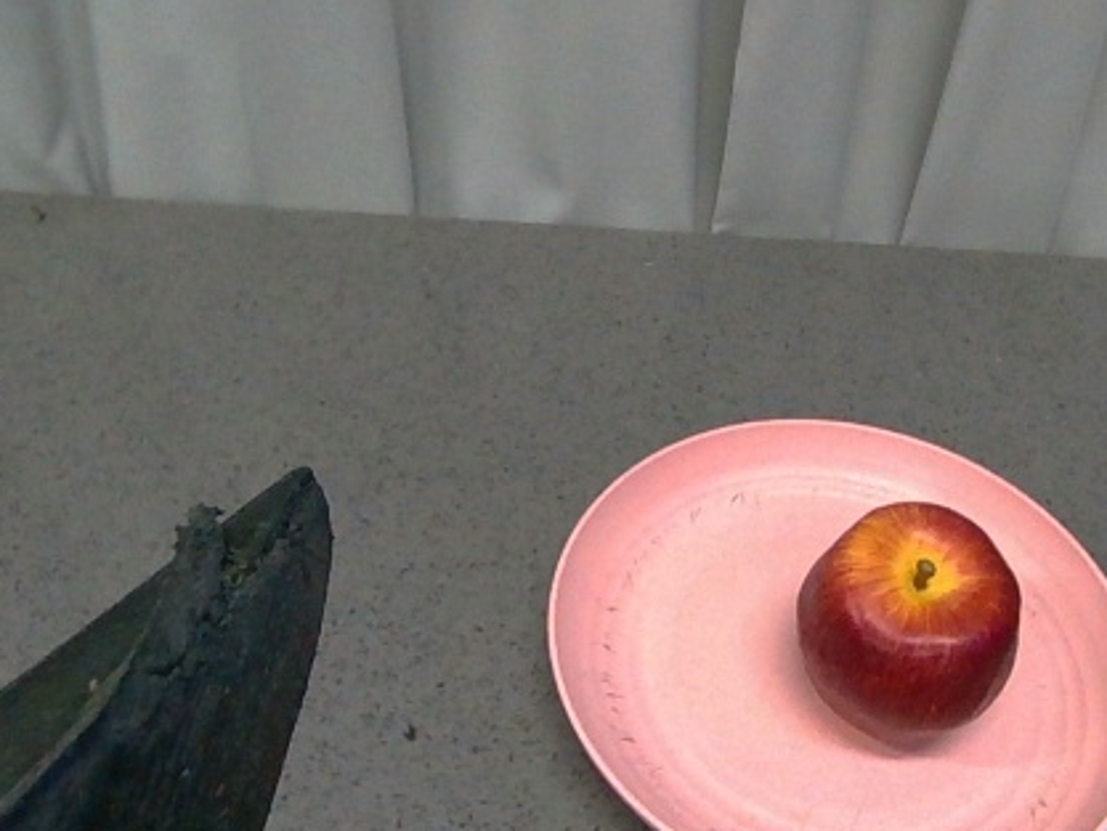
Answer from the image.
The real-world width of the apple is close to 8 cm.
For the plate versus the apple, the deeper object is the plate.
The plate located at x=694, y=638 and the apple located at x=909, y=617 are 10 cm apart.
